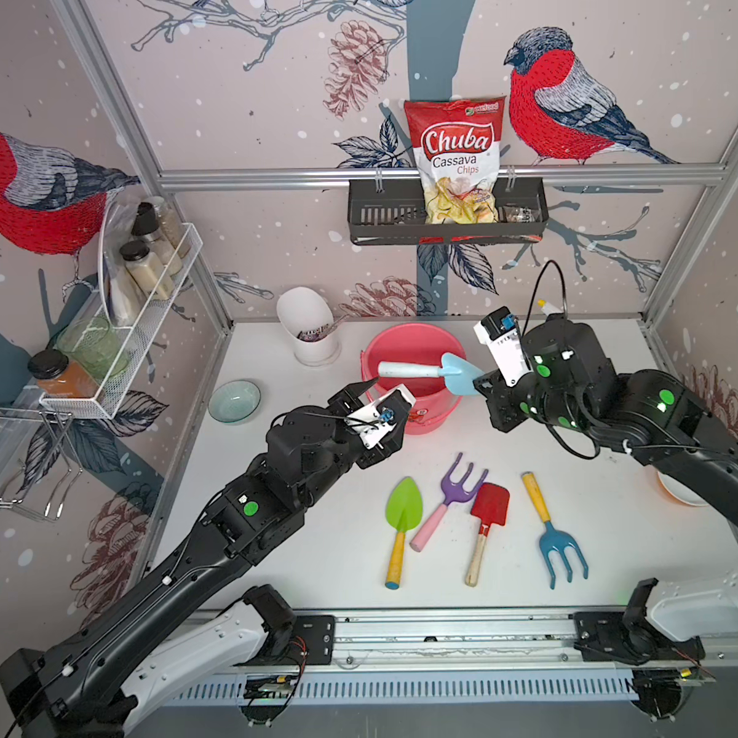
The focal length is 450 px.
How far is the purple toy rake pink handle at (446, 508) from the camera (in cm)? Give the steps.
Real size ≈ 20.5 cm
Edges: (419, 551), (473, 465)
Apparent size = sqrt((473 - 419)^2 + (551 - 465)^2) = 102 px
Distance from the camera = focal length * real size / apparent size = 450 * 20.5 / 102 = 90.4 cm
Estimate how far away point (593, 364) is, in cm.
44.4
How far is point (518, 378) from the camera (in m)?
0.555
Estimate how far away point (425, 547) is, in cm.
84.4
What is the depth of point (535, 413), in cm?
52.8
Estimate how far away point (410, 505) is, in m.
0.895
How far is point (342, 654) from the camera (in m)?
0.737
